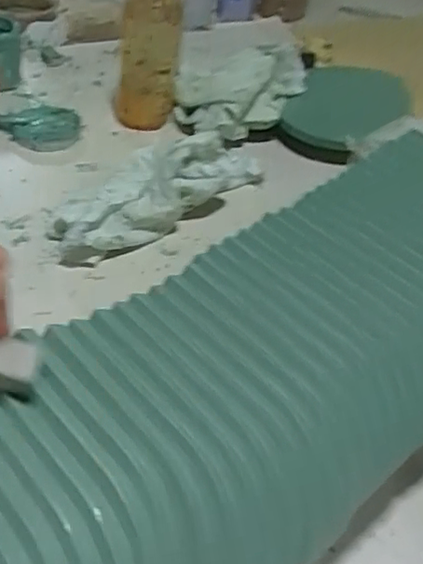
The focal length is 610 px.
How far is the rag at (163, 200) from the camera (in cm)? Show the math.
Edge pixels: (60, 261), (246, 154)
Actual size: about 22.0 cm
Apparent size = sqrt((246 - 60)^2 + (261 - 154)^2) = 215 px
Distance = focal length * actual size / apparent size = 610 * 22.0 / 215 = 62.4 cm
